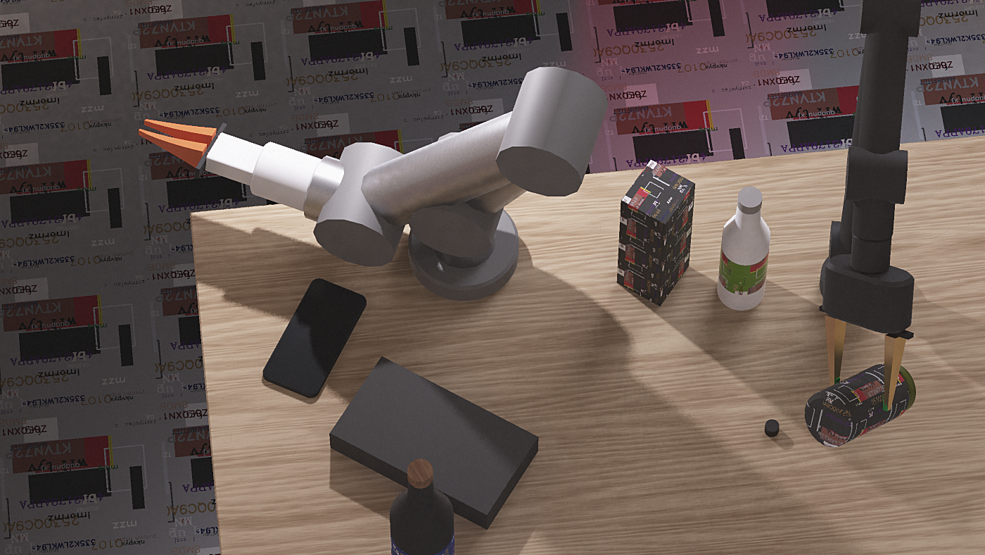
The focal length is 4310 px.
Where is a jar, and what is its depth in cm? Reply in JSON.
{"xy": [856, 406], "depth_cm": 494.2}
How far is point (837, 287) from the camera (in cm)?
493.8
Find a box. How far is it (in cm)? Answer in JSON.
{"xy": [436, 434], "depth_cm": 532.2}
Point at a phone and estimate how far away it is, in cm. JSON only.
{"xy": [314, 338], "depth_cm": 542.4}
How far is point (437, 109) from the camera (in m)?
6.700
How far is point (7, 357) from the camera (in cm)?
648.4
